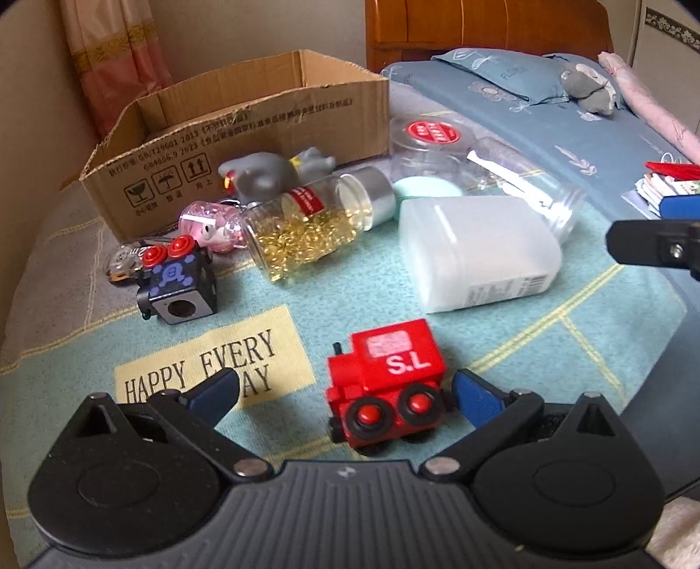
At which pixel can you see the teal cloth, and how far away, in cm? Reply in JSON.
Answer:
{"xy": [547, 350], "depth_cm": 15.9}

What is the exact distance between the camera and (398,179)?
0.249 meters

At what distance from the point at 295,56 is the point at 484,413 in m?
0.473

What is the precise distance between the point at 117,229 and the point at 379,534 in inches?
10.39

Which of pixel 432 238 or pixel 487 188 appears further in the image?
pixel 487 188

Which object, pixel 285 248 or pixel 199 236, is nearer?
pixel 285 248

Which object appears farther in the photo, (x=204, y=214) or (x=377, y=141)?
(x=377, y=141)

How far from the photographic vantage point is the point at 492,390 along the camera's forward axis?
0.104 m

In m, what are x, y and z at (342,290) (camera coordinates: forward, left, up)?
(0.192, 0.002, 0.002)

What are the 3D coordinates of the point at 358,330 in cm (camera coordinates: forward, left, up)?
(17.6, -0.7, -1.9)

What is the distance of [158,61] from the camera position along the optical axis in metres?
0.591

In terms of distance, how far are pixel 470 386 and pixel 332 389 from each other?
56 mm

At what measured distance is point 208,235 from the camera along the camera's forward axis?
0.652ft

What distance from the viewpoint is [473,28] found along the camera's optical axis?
34.05 inches

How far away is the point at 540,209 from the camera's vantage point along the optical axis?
18.3cm

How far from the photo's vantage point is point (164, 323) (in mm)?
183

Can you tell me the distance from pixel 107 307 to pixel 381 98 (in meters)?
0.266

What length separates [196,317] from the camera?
18.2cm
